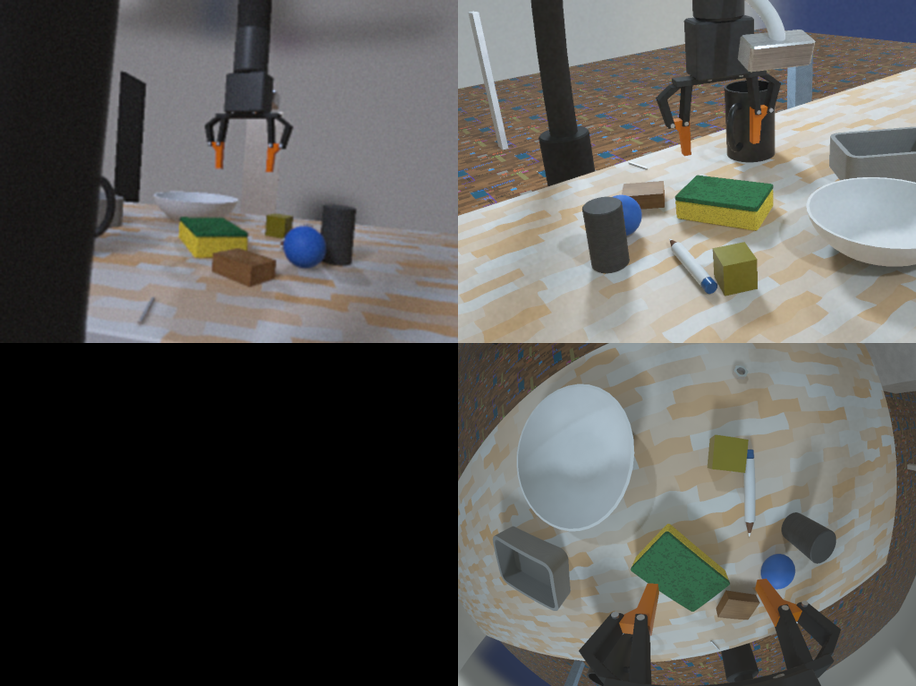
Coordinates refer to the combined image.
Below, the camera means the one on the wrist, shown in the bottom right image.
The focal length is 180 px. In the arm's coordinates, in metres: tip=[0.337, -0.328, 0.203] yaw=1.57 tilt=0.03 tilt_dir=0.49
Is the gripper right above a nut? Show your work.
Nut: at (739, 375)
Spot straight below the gripper: (697, 532)
Error right in the image ≈ 0.050 m
Error up in the image ≈ 0.195 m
Image right, in the arm's axes = (cos(yaw), sin(yaw)) = (cos(1.57), sin(1.57)) = (0.001, 1.000)
Image up, in the arm's axes = (-sin(yaw), cos(yaw)) = (-1.000, 0.001)
Move = error right × image right + error up × image up = 0.050 × (0.001, 1.000) + 0.195 × (-1.000, 0.001) = (-0.195, 0.050) m
New position = tip + move = (0.337, -0.328) + (-0.195, 0.050) = (0.142, -0.278) m
Length of the move = √((-0.195)² + 0.050²) = 0.201 m
Lined up (within 0.02 m)? 0.201 ≥ 0.02, so no
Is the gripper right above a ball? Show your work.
Ball: at (778, 570)
Spot straight below the gripper: (697, 532)
Error right in the image ≈ 0.099 m
Error up in the image ≈ -0.038 m
Image right, in the arm's axes = (cos(yaw), sin(yaw)) = (cos(1.57), sin(1.57)) = (0.001, 1.000)
Image up, in the arm's axes = (-sin(yaw), cos(yaw)) = (-1.000, 0.001)
Move = error right × image right + error up × image up = 0.099 × (0.001, 1.000) + (-0.038) × (-1.000, 0.001) = (0.038, 0.099) m
New position = tip + move = (0.337, -0.328) + (0.038, 0.099) = (0.375, -0.229) m
Length of the move = √(0.038² + 0.099²) = 0.106 m
Lined up (within 0.02 m)? 0.106 ≥ 0.02, so no
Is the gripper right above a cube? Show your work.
Cube: at (728, 453)
Spot straight below the gripper: (697, 532)
Error right in the image ≈ 0.027 m
Error up in the image ≈ 0.095 m
Image right, in the arm's axes = (cos(yaw), sin(yaw)) = (cos(1.57), sin(1.57)) = (0.001, 1.000)
Image up, in the arm's axes = (-sin(yaw), cos(yaw)) = (-1.000, 0.001)
Move = error right × image right + error up × image up = 0.027 × (0.001, 1.000) + 0.095 × (-1.000, 0.001) = (-0.095, 0.027) m
New position = tip + move = (0.337, -0.328) + (-0.095, 0.027) = (0.242, -0.301) m
Length of the move = √((-0.095)² + 0.027²) = 0.099 m
Lined up (within 0.02 m)? 0.099 ≥ 0.02, so no
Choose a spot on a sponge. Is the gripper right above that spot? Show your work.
Sponge: at (680, 570)
Spot straight below the gripper: (697, 532)
Error right in the image ≈ -0.022 m
Error up in the image ≈ -0.033 m
Image right, in the arm's axes = (cos(yaw), sin(yaw)) = (cos(1.57), sin(1.57)) = (0.001, 1.000)
Image up, in the arm's axes = (-sin(yaw), cos(yaw)) = (-1.000, 0.001)
Move = error right × image right + error up × image up = -0.022 × (0.001, 1.000) + (-0.033) × (-1.000, 0.001) = (0.033, -0.022) m
New position = tip + move = (0.337, -0.328) + (0.033, -0.022) = (0.370, -0.350) m
Length of the move = √(0.033² + (-0.022)²) = 0.040 m
Lined up (within 0.02 m)? 0.040 ≥ 0.02, so no
